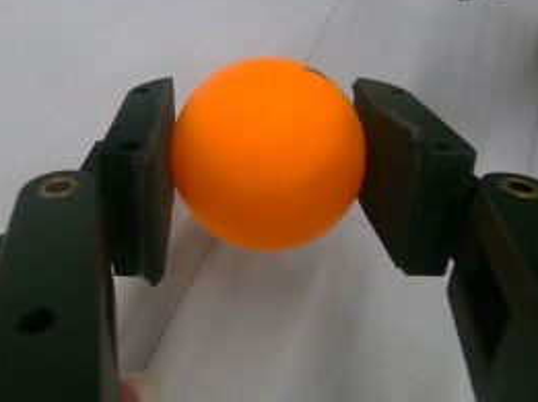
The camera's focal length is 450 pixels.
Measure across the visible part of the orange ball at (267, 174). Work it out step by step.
Actual span ≈ 3.4 cm
Edge pixels: (267, 58), (267, 250)
Span in pixels = 250 - 58 = 192 px
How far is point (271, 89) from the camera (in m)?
0.073
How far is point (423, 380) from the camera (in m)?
0.125
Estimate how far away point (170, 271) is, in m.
0.122
